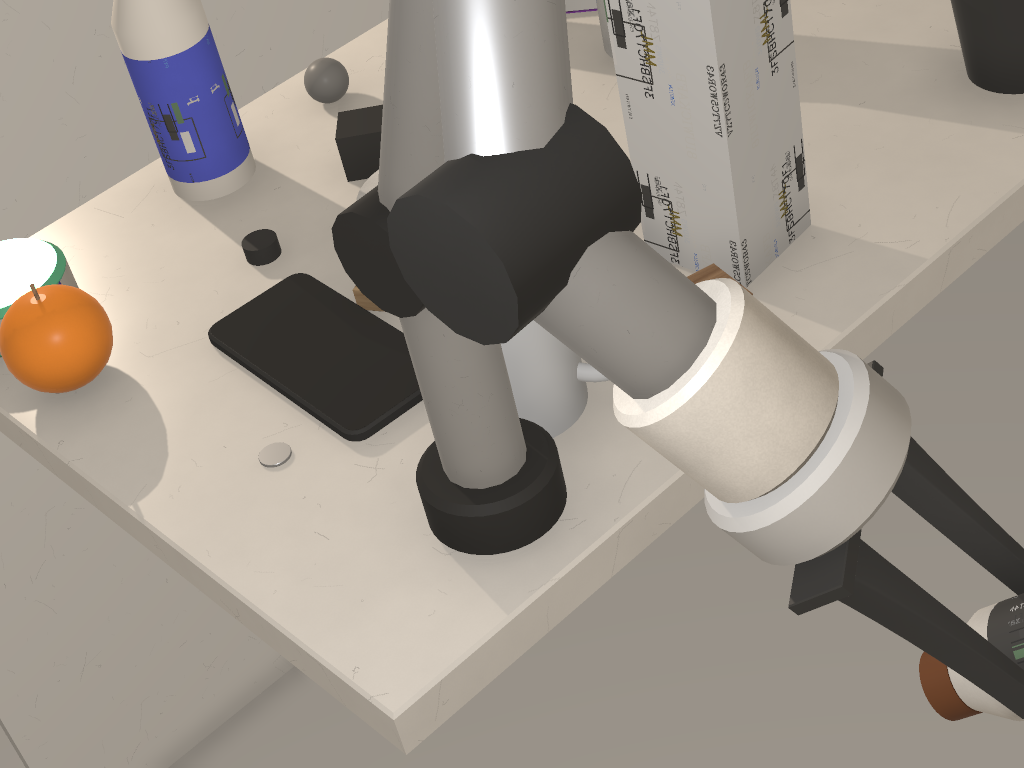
### What's the camera-distance offset of the cube at pixel (359,141) beyond pixel (714,300)? Answer in centimetres.
55.9 cm.

### What's the camera-distance offset of the ball at pixel (326,80) beyond pixel (45,374)? Answer in centimetres.
21.4 cm.

### What's the camera-distance offset of the cap at pixel (261,247) beyond pixel (370,610)? Answer in centimetres.
23.9 cm.

